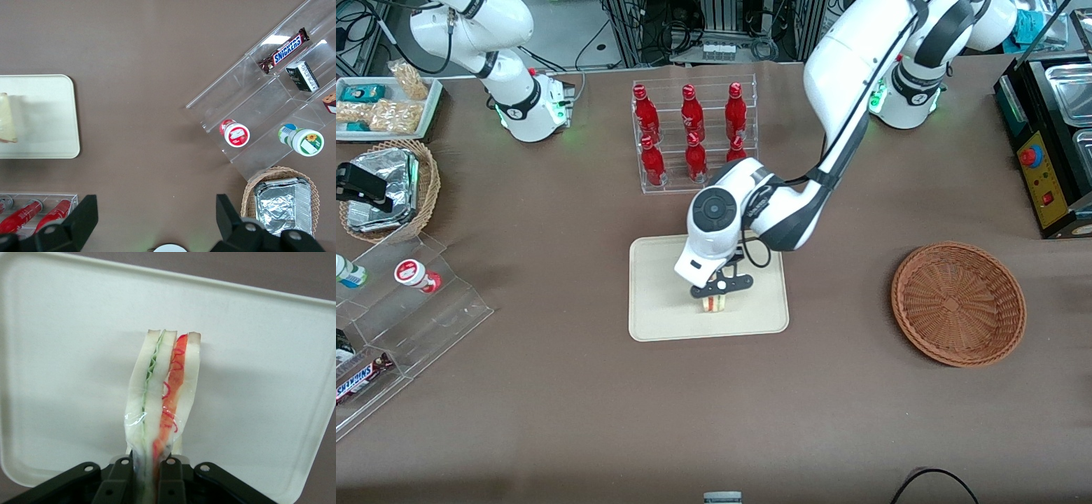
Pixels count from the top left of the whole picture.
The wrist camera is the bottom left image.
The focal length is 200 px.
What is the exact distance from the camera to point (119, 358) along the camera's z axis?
22.5cm

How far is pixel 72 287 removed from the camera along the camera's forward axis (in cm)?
20.5

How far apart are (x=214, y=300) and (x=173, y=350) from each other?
105 millimetres

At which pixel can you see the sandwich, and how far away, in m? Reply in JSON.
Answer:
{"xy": [162, 394], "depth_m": 0.129}

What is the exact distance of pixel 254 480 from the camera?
272 mm

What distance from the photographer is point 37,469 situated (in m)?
0.256

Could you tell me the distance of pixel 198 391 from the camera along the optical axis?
0.238 m

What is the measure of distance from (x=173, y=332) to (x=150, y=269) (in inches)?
3.78

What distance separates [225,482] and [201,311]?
0.170m

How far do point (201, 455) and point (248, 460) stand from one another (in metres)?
0.063

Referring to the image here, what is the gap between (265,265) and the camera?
20.6 centimetres

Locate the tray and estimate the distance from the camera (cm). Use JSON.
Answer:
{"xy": [63, 357], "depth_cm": 22.2}

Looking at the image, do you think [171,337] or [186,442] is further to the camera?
[186,442]

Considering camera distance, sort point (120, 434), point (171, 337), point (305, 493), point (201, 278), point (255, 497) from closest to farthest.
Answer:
point (255, 497) < point (171, 337) < point (201, 278) < point (120, 434) < point (305, 493)

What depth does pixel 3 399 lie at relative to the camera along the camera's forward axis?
9.15 inches

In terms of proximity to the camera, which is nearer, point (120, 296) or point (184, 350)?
point (184, 350)

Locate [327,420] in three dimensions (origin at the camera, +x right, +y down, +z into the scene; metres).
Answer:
(0.197, 0.050, 0.253)

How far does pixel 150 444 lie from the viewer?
11.9cm

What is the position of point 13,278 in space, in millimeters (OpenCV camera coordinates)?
(-153, -101, 201)
